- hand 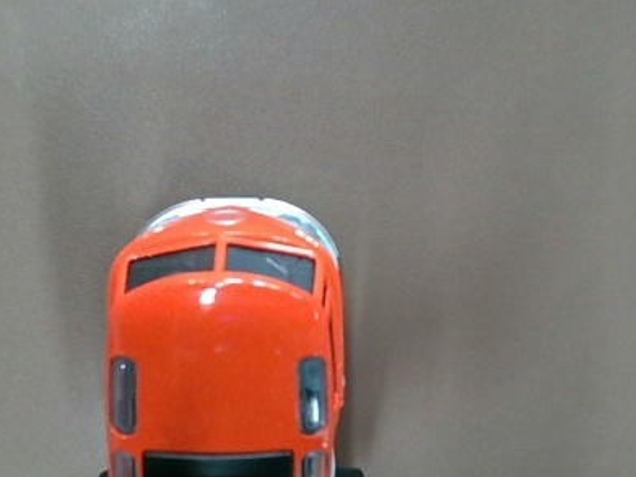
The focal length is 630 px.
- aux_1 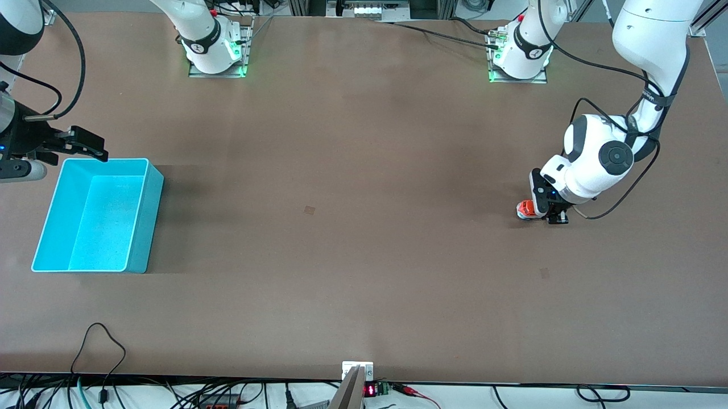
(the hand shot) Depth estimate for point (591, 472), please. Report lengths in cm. About 17.2 cm.
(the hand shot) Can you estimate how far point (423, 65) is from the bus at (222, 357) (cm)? I'd say 8.9 cm.
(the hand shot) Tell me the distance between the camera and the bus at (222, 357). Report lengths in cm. About 11.0 cm.
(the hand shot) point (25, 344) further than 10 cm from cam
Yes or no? yes
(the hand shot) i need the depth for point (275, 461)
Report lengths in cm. Somewhere near 11.3 cm.
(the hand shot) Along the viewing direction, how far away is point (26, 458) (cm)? Point (26, 458) sits about 15.8 cm away.
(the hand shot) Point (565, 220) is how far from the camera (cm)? Maybe 16.4 cm.
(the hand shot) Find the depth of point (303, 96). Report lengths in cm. Around 15.5 cm.
